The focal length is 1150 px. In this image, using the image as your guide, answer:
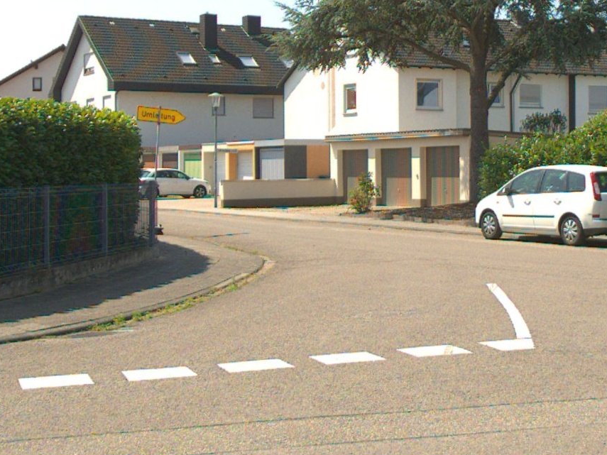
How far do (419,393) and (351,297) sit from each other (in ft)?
21.0

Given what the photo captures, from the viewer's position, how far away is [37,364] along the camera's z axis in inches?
370

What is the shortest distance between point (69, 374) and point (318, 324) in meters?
3.25

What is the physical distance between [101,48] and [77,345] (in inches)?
2434

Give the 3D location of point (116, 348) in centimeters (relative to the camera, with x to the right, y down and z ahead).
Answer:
(-164, 101, 1028)

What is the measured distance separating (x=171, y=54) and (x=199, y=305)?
2364 inches

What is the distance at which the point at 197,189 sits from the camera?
2203 inches

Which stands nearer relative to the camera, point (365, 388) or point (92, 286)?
point (365, 388)

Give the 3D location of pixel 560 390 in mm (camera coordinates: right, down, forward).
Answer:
(1700, 1027, 7580)

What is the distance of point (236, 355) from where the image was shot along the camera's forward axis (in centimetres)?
952

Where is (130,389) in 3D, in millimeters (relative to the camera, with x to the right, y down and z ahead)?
(-1197, 1067, 8128)

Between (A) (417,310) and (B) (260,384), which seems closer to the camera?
(B) (260,384)

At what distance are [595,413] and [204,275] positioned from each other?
37.1ft

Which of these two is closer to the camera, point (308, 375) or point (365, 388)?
point (365, 388)

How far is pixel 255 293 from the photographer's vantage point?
49.1 ft

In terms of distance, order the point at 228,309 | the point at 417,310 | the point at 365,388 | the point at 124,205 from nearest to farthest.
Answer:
the point at 365,388 → the point at 417,310 → the point at 228,309 → the point at 124,205

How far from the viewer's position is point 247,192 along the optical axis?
4539 cm

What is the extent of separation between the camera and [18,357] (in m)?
9.97

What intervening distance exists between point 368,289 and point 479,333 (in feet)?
15.0

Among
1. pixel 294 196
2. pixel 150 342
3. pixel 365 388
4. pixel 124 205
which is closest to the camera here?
pixel 365 388

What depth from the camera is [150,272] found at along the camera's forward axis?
17.6m

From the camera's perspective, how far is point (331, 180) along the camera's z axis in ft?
155

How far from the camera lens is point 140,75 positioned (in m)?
69.6
